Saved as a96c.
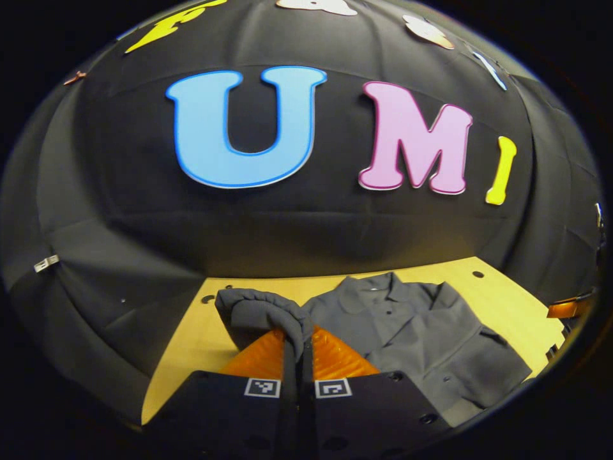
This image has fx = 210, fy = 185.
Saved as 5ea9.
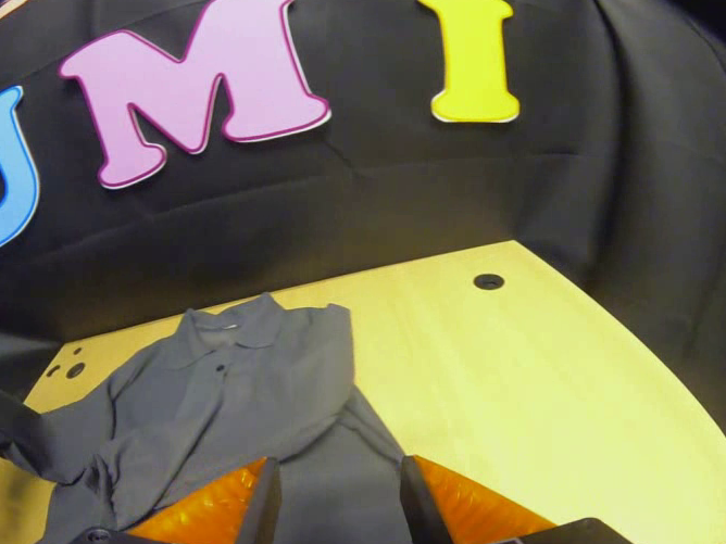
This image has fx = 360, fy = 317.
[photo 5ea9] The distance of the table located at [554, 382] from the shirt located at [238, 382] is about 39.3 centimeters.
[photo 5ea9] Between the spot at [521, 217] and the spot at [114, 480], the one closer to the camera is the spot at [114, 480].
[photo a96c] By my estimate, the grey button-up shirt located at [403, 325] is 37.7 centimeters from the camera.
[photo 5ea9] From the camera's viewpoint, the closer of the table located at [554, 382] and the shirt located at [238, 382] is the table.
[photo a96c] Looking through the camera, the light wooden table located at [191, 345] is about 31.4 centimeters away.
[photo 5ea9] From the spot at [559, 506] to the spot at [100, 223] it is 72.3 centimeters.
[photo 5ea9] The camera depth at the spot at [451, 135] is 51.8 centimeters.
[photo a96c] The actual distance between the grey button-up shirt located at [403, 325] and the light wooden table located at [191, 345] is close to 46.7 centimeters.
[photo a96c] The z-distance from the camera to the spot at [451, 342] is 27.1 centimeters.
